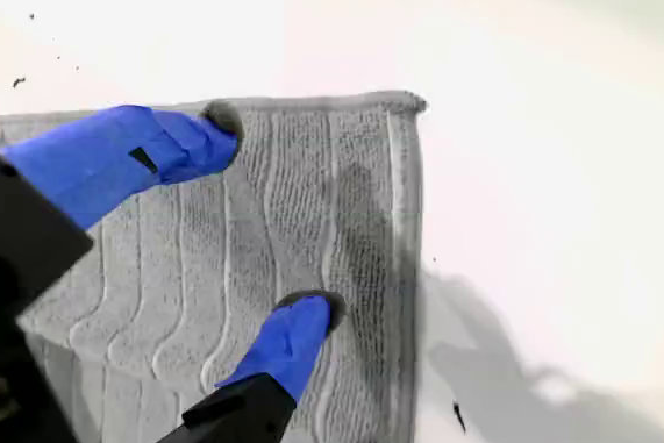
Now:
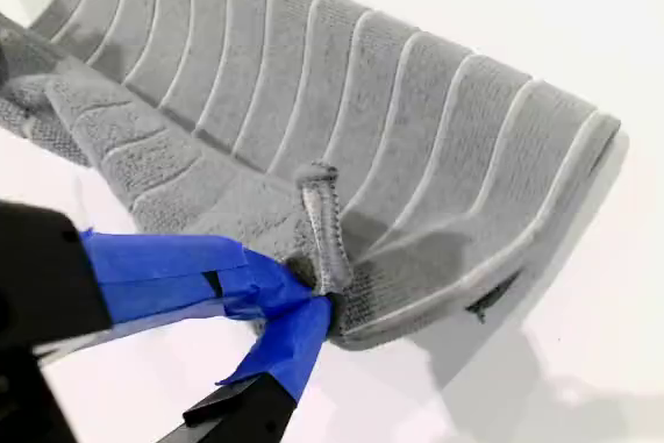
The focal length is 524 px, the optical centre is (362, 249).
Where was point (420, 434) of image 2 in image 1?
out of view
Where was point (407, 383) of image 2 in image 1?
out of view
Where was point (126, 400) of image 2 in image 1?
out of view
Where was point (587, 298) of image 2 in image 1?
out of view
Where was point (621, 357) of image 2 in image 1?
out of view
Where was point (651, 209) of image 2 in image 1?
out of view
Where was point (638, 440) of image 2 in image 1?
out of view
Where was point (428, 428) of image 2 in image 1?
out of view
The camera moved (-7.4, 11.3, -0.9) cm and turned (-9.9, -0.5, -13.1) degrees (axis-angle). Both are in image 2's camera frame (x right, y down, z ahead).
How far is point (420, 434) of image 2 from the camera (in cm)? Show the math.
Same point in image 1: out of view, so can't triangulate
Depth by eye ≈ 23.3 cm
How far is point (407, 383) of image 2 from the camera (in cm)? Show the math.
Same point in image 1: out of view, so can't triangulate
Depth by eye ≈ 23.3 cm
